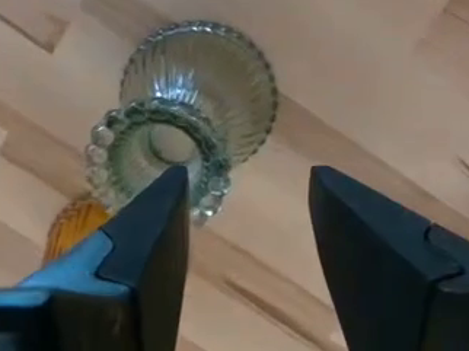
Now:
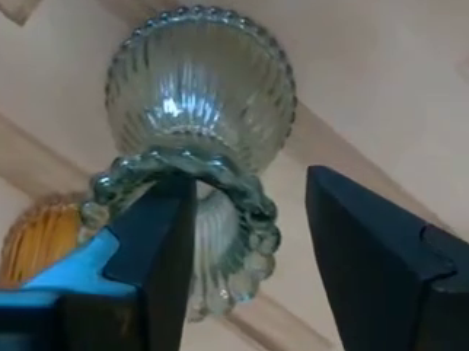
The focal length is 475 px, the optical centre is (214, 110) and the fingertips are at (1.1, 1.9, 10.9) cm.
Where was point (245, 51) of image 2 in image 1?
[228, 54]
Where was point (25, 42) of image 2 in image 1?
[55, 67]
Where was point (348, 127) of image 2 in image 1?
[325, 110]
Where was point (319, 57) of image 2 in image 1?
[294, 55]
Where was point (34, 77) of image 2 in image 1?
[63, 94]
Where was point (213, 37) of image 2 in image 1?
[200, 44]
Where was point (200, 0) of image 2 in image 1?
[188, 17]
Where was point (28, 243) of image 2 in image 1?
[64, 238]
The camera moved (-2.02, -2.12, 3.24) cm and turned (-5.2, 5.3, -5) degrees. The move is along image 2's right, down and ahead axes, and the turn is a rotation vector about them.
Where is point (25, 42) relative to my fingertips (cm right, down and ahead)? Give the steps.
Same point in image 1: (55, 67)
Lens distortion: small
Without the rotation = (55, 67) rotated by (5.2, -5.3, 5) degrees = (8, 4)
Shift in y = 4 - 42 = -38 px
Pixels from centre = 4 - 110 = -106 px
Depth = (focal length * move down - pixels from centre * move ahead) / shift = (475 * (-2.12) - (-106) * 3.24) / (-38) = (-1007 - (-343.44)) / (-38) = -663.56 / (-38) = 17.5 cm
Right of the camera = (x - centre x) * depth / focal length = (25 - 214) * 17.5 / 475 = -7.0 cm
Down from the camera = (y - centre y) * depth / focal length = (42 - 110) * 17.5 / 475 = -2.5 cm
From the fingertips = (right, down, depth) - fingertips = (-7.0, -2.5, 17.5) - (1.1, 1.9, 10.9) = (-8.1, -4.4, 6.6) cm
Between the fingers? no
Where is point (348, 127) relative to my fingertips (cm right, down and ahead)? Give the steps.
Same point in image 1: (325, 110)
Lens distortion: small
Without the rotation = (325, 110) rotated by (5.2, -5.3, 5) degrees = (281, 75)
Shift in x = 281 - 348 = -67 px
Pixels from centre = 281 - 214 = 67 px
Depth = (focal length * move right - pixels from centre * move ahead) / shift = (475 * (-2.02) - 67 * 3.24) / (-67) = (-959.5 - 217.08) / (-67) = -1176.58 / (-67) = 17.6 cm
Right of the camera = (x - centre x) * depth / focal length = (348 - 214) * 17.6 / 475 = 5.0 cm
Down from the camera = (y - centre y) * depth / focal length = (127 - 110) * 17.6 / 475 = 0.6 cm
From the fingertips = (right, down, depth) - fingertips = (5.0, 0.6, 17.6) - (1.1, 1.9, 10.9) = (3.9, -1.3, 6.7) cm
Between the fingers? no
